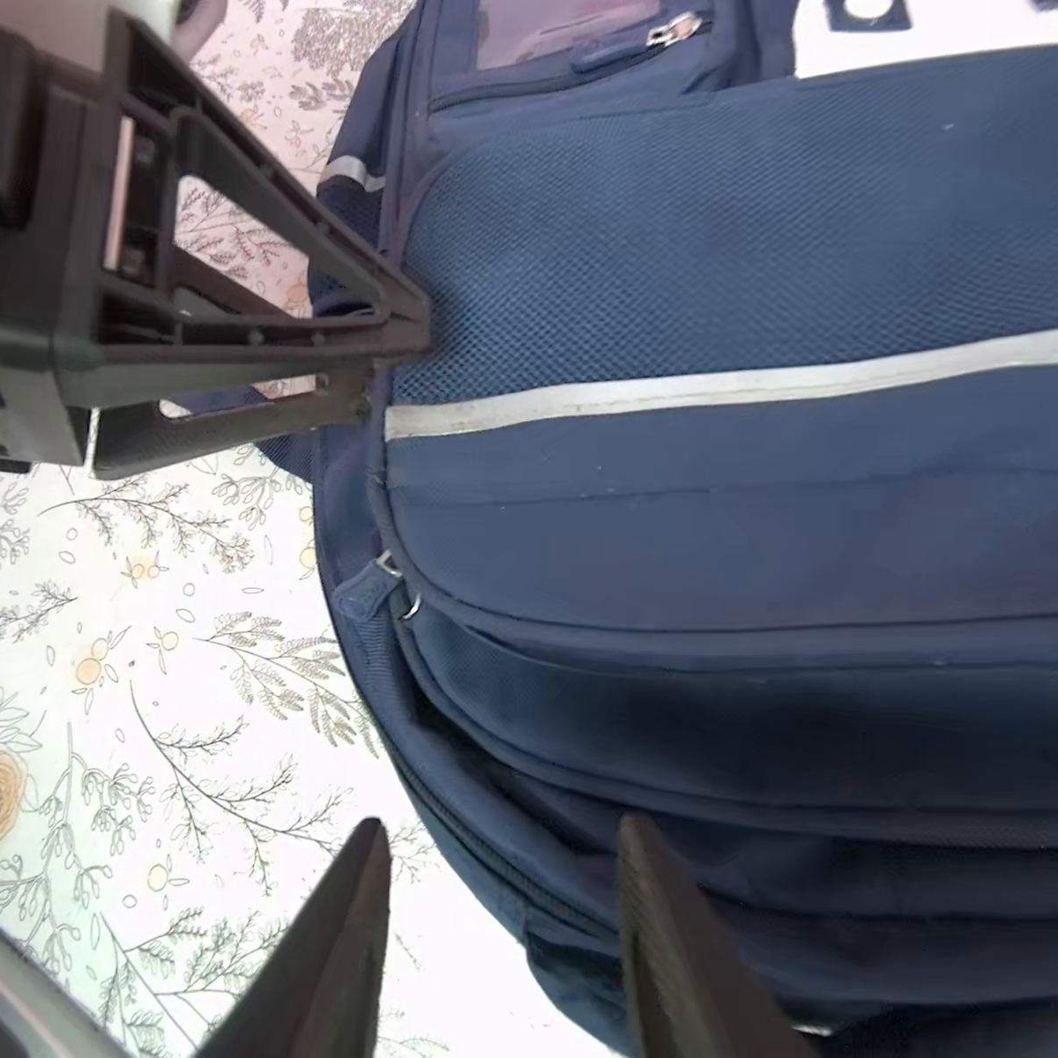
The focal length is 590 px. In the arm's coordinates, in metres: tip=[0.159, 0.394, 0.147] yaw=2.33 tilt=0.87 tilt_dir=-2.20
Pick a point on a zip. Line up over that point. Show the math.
Zip: pixel (610, 63)
Spot straight below the gripper: (545, 825)
Gap right in the picture ≈ 0.035 m
Gap up in the picture ≈ 0.247 m
Picture right, in the arm's axes = (cos(yaw), sin(yaw)) = (cos(2.33), sin(2.33)) = (-0.688, 0.725)
Picture up, in the arm's axes = (-sin(yaw), cos(yaw)) = (-0.725, -0.688)
Move = gap right × picture right + gap up × picture up = 0.035 × (-0.688, 0.725) + 0.247 × (-0.725, -0.688) = (-0.203, -0.145) m
Goal = tip + move = (0.159, 0.394) + (-0.203, -0.145) = (-0.044, 0.249) m
Length of the move = √((-0.203)² + (-0.145)²) = 0.249 m
Lined up to begin with (within 0.02 m)? 0.249 ≥ 0.02, so no
